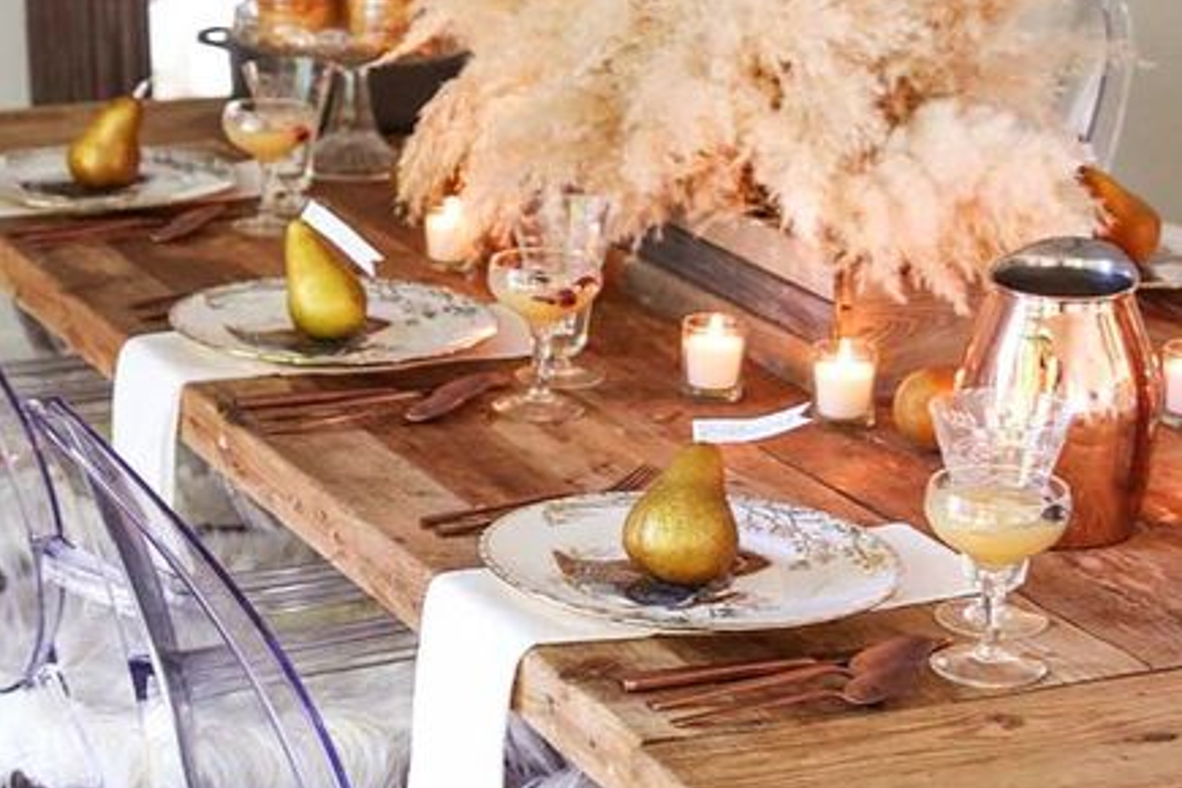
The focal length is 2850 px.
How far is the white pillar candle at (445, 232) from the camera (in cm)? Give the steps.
Edges: (447, 195), (460, 269)
True size ≈ 7.8 cm
Size in pixels = √((460 - 447)² + (269 - 195)²) = 75 px
Depth = focal length · true size / size in pixels = 2850 · 7.8 / 75 = 296.4 cm
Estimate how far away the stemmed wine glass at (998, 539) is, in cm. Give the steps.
Edges: (993, 391), (993, 691)
True size ≈ 20.1 cm
Size in pixels = 691 - 391 = 300 px
Depth = focal length · true size / size in pixels = 2850 · 20.1 / 300 = 191.0 cm
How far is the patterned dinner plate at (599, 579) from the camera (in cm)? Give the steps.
Edges: (480, 555), (898, 571)
True size ≈ 29.9 cm
Size in pixels = √((898 - 480)² + (571 - 555)²) = 418 px
Depth = focal length · true size / size in pixels = 2850 · 29.9 / 418 = 203.9 cm
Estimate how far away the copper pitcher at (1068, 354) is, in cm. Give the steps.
Edges: (1033, 246), (1092, 548)
True size ≈ 23.2 cm
Size in pixels = √((1092 - 1033)² + (548 - 246)²) = 308 px
Depth = focal length · true size / size in pixels = 2850 · 23.2 / 308 = 214.7 cm
